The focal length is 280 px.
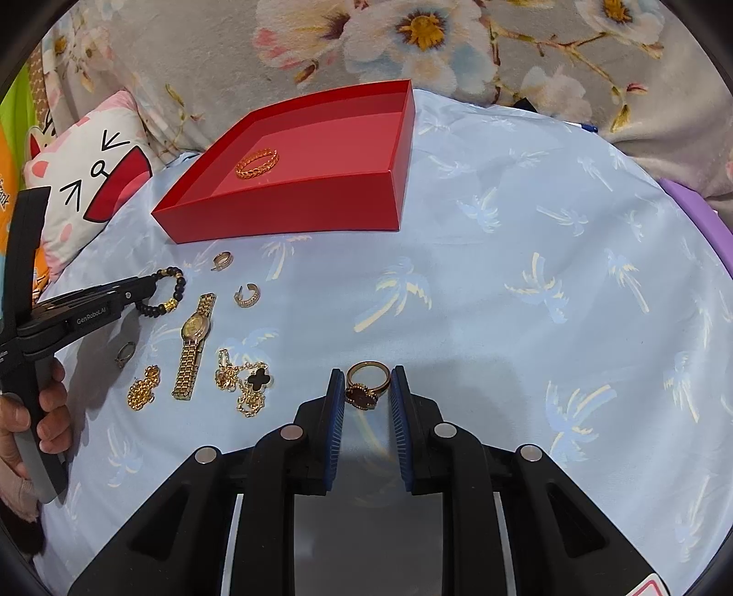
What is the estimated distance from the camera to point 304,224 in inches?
7.98

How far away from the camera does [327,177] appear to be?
16.2 centimetres

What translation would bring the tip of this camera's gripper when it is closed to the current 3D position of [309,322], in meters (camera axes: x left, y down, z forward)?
(0.034, -0.028, 0.028)

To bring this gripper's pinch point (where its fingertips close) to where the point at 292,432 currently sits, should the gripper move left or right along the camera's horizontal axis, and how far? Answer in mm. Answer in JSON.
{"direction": "left", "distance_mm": 23}

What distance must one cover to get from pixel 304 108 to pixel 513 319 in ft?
1.246

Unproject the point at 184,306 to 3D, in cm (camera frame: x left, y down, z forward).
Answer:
(14.0, -0.1, 18.3)

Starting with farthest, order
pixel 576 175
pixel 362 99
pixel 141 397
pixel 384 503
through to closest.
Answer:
pixel 362 99 → pixel 576 175 → pixel 141 397 → pixel 384 503

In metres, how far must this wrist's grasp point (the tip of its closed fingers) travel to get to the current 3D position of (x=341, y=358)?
0.021

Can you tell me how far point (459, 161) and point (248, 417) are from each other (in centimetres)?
27.9

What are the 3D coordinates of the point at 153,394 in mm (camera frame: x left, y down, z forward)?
(138, 56, 137)

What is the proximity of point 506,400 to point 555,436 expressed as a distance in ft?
0.100

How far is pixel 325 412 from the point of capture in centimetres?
8.9

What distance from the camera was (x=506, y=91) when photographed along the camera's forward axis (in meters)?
0.304

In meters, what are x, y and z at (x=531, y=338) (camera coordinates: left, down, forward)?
(-0.085, 0.016, 0.129)

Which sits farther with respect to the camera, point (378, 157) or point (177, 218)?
point (378, 157)

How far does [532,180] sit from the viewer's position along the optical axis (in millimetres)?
213

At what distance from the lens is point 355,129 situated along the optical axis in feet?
0.990

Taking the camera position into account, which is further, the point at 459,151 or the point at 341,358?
the point at 459,151

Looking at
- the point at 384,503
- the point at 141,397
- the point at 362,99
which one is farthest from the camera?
the point at 362,99

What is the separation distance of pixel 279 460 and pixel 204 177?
0.337 m

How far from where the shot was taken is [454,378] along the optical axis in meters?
0.125

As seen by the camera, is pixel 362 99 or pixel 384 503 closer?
pixel 384 503

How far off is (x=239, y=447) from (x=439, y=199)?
8.65 inches

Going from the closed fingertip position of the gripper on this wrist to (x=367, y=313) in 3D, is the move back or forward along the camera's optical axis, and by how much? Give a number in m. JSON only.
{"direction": "forward", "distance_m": 0.026}

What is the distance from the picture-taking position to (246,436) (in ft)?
0.388

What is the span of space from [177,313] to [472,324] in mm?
203

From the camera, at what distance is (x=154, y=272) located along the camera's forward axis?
0.732ft
